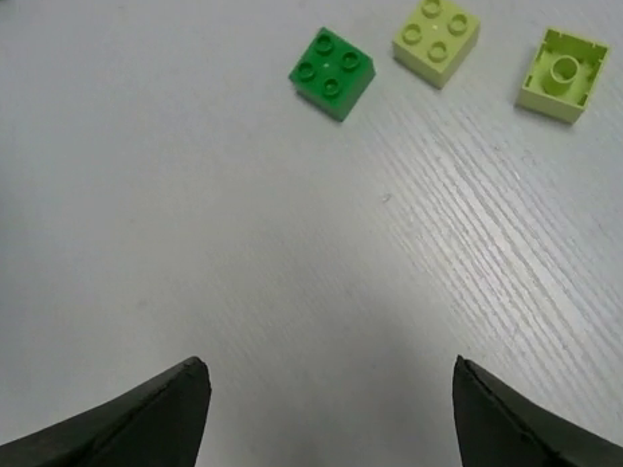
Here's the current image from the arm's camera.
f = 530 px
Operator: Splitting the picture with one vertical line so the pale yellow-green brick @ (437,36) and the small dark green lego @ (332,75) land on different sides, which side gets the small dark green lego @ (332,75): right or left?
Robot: left
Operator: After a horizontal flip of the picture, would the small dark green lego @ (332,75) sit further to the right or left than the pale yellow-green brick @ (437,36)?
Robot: right
